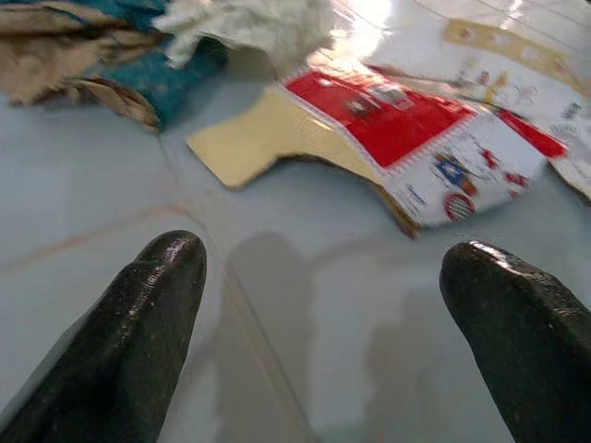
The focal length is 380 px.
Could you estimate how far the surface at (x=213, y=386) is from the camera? Looks like 103 mm.
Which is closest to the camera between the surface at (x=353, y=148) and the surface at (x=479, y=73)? That would be the surface at (x=353, y=148).
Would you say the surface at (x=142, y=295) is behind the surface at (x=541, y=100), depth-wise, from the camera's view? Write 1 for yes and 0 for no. 0
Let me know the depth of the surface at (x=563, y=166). Its depth is about 197 mm.
